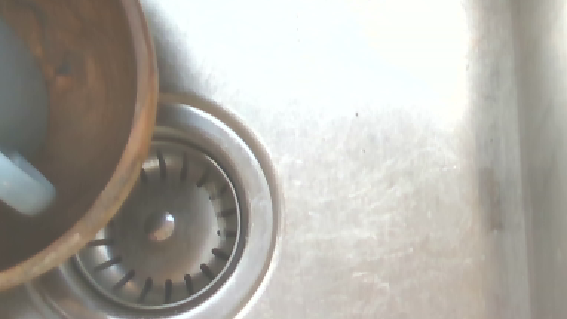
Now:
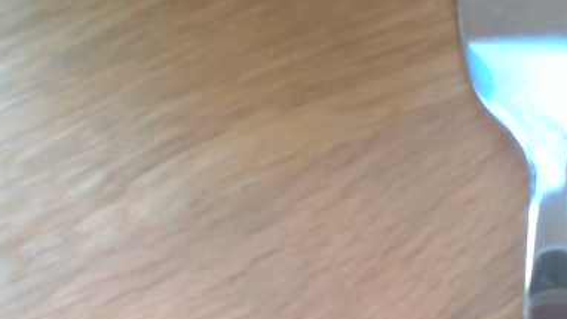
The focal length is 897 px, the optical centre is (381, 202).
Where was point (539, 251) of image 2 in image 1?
out of view
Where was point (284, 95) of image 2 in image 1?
out of view
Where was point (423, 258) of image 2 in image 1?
out of view
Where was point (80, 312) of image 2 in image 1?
out of view
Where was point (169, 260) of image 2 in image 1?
out of view
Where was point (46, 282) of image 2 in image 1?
out of view
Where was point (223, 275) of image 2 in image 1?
out of view
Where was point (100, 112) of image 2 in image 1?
out of view
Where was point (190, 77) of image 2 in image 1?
out of view
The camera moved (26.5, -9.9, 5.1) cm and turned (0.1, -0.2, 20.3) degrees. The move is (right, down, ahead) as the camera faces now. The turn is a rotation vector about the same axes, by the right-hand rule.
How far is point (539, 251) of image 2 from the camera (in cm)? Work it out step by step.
Match in image 1: out of view, so can't triangulate
Depth ≈ 15.2 cm
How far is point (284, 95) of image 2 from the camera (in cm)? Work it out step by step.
Match in image 1: out of view, so can't triangulate
Depth ≈ 16.0 cm
